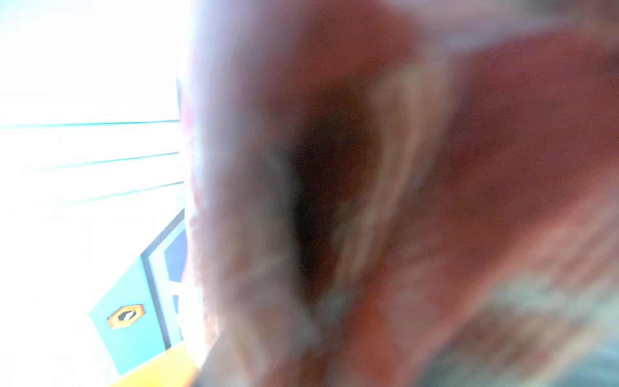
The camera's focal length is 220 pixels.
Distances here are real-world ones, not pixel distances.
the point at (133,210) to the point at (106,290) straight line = 4.5 in
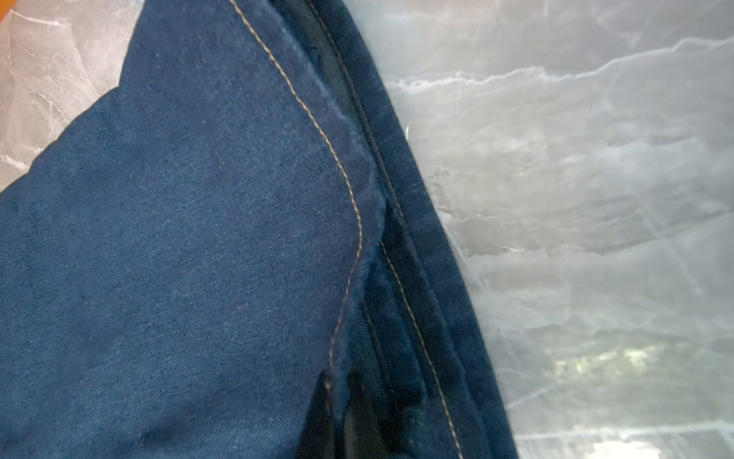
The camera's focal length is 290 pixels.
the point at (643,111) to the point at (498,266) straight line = 2.5 in
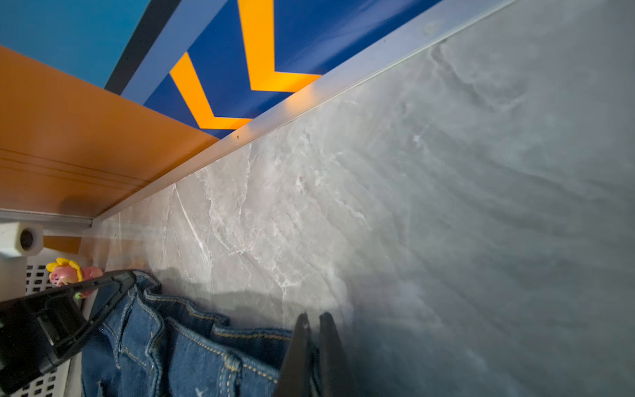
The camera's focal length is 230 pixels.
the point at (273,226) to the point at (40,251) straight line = 19.1 in
